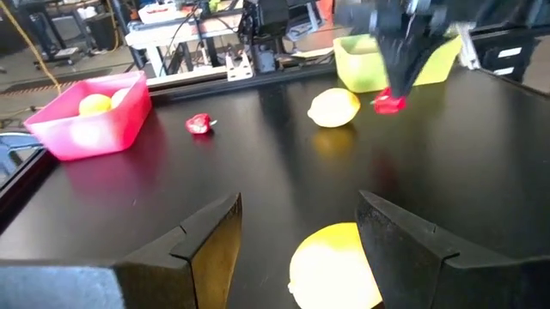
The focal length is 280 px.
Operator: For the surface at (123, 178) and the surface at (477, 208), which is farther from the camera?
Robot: the surface at (123, 178)
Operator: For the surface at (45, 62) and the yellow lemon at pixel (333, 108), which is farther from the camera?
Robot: the surface at (45, 62)
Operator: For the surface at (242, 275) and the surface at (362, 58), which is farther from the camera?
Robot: the surface at (362, 58)
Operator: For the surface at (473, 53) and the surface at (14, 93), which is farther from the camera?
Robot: the surface at (14, 93)
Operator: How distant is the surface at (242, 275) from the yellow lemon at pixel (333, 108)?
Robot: 244 millimeters
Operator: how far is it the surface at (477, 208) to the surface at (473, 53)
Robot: 401 millimeters
